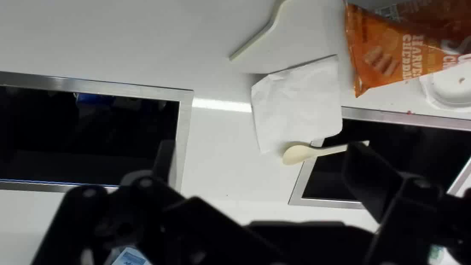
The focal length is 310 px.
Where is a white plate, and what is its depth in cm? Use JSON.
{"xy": [446, 89], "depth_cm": 43.2}
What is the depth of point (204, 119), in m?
0.43
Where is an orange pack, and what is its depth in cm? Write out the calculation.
Location: (398, 48)
Opposite edges: (406, 1), (416, 77)
Size in pixels = sqrt((416 - 406)**2 + (77 - 1)**2) = 77 px
Actual size ~ 8.6 cm
Depth = focal length * actual size / size in pixels = 310 * 8.6 / 77 = 34.6 cm
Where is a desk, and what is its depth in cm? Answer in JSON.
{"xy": [95, 16], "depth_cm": 35.8}
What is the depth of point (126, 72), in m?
0.39
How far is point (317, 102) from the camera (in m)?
0.43
